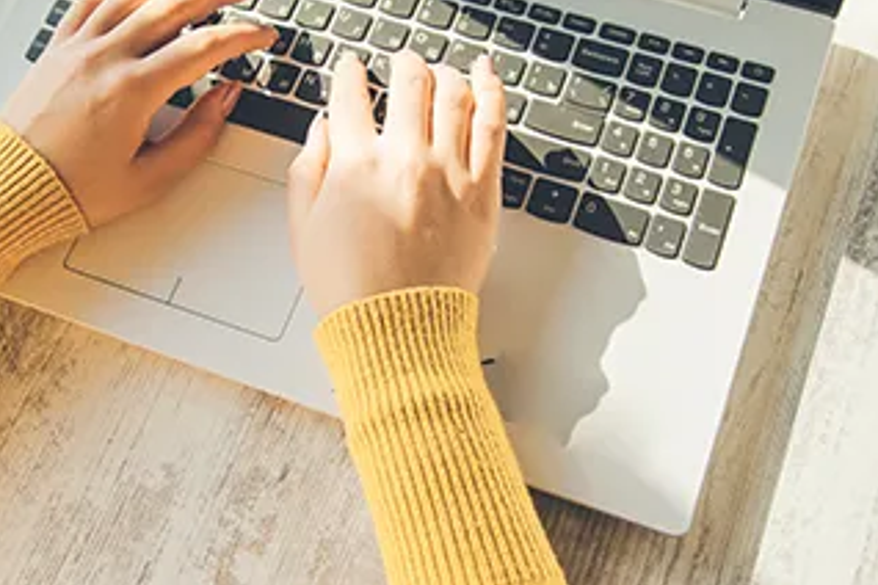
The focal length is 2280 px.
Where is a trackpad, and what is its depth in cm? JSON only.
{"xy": [205, 252], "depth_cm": 106.6}
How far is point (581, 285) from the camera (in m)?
1.03
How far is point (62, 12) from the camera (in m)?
1.15
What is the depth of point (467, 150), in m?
1.05
